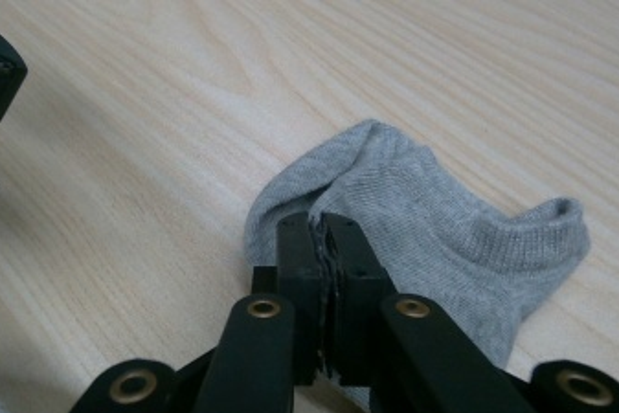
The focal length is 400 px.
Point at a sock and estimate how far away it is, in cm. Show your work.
Location: (485, 261)
Opposite edges: (276, 176), (553, 290)
Size in pixels = sqrt((553 - 276)^2 + (290 - 176)^2) = 300 px
Real size ≈ 8.5 cm
Distance = focal length * real size / size in pixels = 400 * 8.5 / 300 = 11.3 cm
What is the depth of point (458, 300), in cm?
10.7
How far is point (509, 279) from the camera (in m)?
0.109
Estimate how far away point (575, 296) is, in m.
0.125
